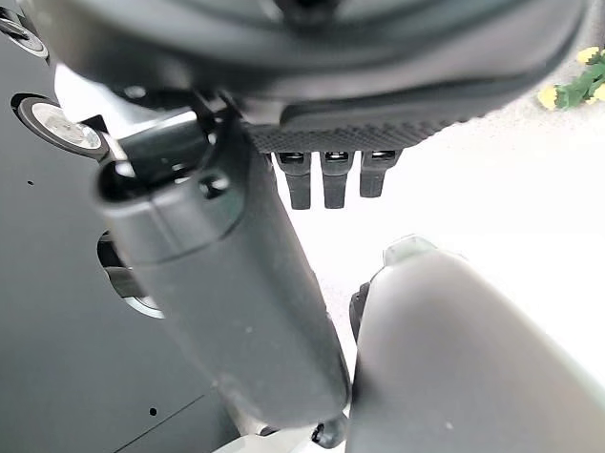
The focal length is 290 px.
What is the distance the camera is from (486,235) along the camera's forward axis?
1.432 ft

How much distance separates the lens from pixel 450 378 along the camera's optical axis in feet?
0.297

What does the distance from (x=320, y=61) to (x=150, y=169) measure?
1.44 inches

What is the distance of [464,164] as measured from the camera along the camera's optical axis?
17.87 inches

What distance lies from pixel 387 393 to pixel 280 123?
0.090 metres

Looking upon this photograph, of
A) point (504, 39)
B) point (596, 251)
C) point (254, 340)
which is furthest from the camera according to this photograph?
point (596, 251)

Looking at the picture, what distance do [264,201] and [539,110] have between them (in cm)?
52.6

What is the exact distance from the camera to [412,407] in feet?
0.281

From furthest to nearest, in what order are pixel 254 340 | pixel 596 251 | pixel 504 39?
pixel 596 251 > pixel 254 340 > pixel 504 39

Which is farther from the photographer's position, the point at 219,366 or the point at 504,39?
the point at 219,366

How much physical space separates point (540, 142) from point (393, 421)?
1.630ft

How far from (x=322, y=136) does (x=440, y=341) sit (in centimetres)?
8.7

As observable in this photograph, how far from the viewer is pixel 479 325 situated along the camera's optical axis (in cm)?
10.9

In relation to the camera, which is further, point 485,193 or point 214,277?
point 485,193

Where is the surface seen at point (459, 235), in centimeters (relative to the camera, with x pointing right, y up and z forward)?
(24.5, -1.3, 44.9)

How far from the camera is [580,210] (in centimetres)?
39.9

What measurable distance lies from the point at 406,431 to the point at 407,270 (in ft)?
0.385

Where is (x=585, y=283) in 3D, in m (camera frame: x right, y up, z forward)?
(0.390, -0.079, 0.391)

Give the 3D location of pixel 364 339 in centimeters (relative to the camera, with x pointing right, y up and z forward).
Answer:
(2.7, -4.9, 12.4)

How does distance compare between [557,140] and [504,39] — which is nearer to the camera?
[504,39]

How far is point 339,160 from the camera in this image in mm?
136

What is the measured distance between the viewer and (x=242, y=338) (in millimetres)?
66

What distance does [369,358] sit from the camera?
0.111 meters
